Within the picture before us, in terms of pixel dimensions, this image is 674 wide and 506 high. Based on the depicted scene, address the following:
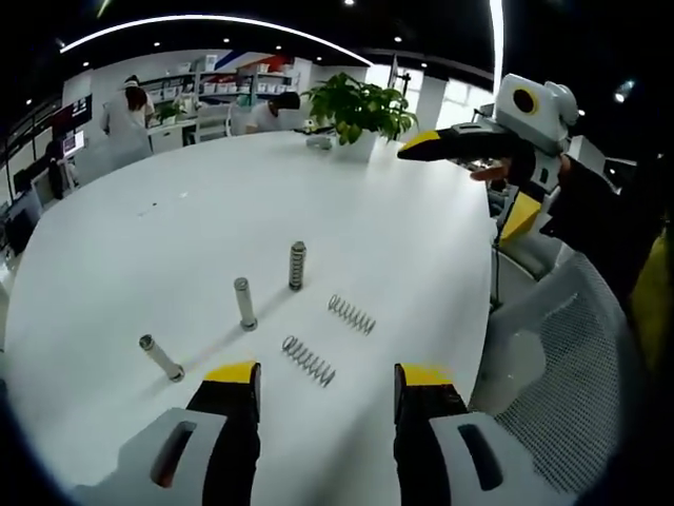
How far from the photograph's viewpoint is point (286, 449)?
4.63 inches

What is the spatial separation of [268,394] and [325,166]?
62.9cm

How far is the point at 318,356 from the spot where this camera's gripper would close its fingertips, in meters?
0.07

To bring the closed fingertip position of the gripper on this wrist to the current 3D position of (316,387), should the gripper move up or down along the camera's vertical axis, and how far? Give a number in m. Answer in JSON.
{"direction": "down", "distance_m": 0.044}

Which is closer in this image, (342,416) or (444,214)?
(342,416)

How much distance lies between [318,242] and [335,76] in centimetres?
69.8

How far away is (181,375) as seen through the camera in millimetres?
141

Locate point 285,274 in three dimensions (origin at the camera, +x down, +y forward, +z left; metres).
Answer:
(0.014, 0.258, 0.054)

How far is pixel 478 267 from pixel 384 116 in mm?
552

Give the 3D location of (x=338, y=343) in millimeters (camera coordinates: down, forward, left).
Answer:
(75, 199, -6)

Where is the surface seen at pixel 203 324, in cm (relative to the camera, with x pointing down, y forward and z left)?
(6.0, 18.6, 12.5)

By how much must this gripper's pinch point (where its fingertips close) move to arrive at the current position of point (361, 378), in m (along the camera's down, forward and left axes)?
(0.042, 0.058, -0.022)

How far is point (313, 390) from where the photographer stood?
0.525 ft

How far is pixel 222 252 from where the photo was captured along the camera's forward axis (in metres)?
0.27

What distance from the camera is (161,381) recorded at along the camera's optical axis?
130 millimetres

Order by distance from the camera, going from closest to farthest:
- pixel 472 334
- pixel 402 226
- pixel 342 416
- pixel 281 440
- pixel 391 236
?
pixel 281 440
pixel 342 416
pixel 472 334
pixel 391 236
pixel 402 226

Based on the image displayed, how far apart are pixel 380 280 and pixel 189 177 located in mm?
532

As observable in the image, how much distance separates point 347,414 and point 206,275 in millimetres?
210

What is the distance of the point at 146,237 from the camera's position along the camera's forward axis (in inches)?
10.38

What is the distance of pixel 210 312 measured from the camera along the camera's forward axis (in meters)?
0.20

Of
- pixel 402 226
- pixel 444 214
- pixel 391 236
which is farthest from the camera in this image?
pixel 444 214

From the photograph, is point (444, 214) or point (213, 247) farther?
point (444, 214)

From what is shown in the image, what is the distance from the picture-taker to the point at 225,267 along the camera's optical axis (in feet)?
0.82

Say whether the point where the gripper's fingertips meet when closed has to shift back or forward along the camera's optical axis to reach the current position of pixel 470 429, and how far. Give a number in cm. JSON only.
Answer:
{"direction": "back", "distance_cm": 6.9}

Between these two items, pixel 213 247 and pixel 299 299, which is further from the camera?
pixel 213 247

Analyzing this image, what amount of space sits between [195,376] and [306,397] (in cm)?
9.7

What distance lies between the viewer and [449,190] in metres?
0.71
